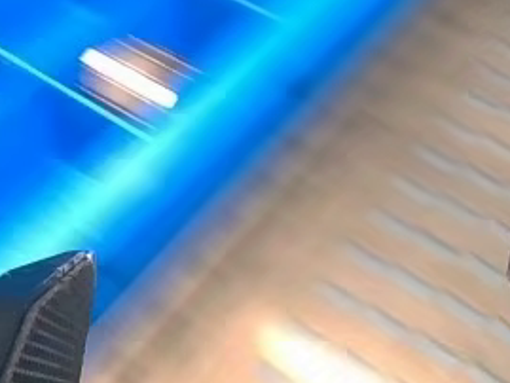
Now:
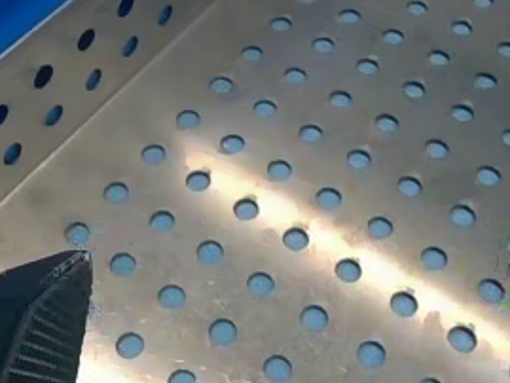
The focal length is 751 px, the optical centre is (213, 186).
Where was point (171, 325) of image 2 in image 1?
out of view
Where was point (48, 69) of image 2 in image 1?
out of view
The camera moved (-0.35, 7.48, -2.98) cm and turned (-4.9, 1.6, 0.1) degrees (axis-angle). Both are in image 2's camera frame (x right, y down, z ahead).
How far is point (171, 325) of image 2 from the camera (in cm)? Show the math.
In image 1: out of view, so can't triangulate
Estimated depth: about 18.5 cm
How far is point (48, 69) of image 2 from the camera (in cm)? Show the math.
In image 1: out of view, so can't triangulate
Estimated depth: about 19.2 cm
